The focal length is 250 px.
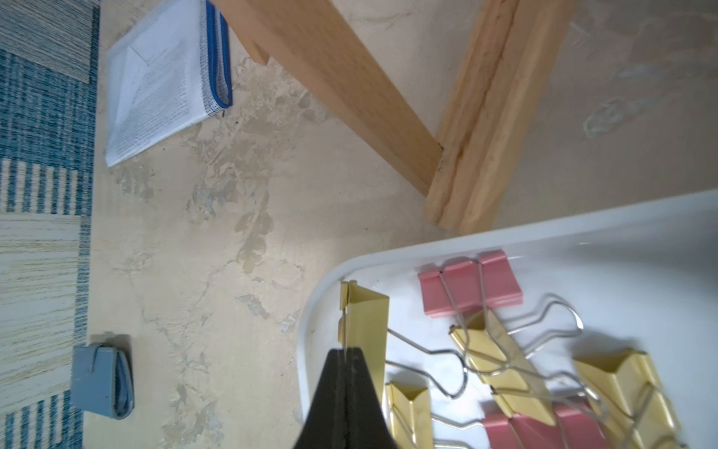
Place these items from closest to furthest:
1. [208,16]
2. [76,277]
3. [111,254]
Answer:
[208,16], [111,254], [76,277]

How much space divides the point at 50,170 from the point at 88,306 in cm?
20.1

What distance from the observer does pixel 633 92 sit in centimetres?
12.4

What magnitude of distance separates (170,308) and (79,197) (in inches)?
11.69

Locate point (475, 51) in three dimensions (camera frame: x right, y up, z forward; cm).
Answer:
(5.9, 7.2, 11.6)

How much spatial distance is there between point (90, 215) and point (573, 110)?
1.841ft

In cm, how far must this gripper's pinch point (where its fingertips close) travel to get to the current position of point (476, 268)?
9.0

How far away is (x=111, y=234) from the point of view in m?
0.33

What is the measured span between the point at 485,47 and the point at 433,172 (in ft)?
0.18

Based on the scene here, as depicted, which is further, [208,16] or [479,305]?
[208,16]

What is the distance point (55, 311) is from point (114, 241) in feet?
0.59

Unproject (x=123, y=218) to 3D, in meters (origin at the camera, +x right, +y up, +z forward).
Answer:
(-0.284, -0.001, 0.318)

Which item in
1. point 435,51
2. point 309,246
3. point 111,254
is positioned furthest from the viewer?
point 111,254

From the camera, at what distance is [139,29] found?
0.30 meters

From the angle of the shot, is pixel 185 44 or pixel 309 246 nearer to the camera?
pixel 309 246

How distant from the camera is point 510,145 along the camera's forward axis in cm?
10.0

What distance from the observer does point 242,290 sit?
0.758 ft

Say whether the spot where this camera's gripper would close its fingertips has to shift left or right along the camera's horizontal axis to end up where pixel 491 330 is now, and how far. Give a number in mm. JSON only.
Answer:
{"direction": "right", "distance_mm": 77}

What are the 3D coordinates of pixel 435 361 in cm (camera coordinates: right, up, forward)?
(5.5, -8.4, 15.7)

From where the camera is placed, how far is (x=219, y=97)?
23.8 cm

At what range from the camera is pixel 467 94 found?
0.376 ft

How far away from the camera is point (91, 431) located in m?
0.34

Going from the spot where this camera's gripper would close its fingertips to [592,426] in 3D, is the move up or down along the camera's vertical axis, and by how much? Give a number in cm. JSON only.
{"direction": "down", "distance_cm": 4.3}

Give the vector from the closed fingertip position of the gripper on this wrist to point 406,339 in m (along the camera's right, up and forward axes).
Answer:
(0.039, -0.024, 0.070)

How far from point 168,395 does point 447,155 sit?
35.2 centimetres

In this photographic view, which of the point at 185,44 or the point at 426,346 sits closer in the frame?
the point at 426,346

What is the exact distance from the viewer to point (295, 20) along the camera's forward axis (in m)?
0.06
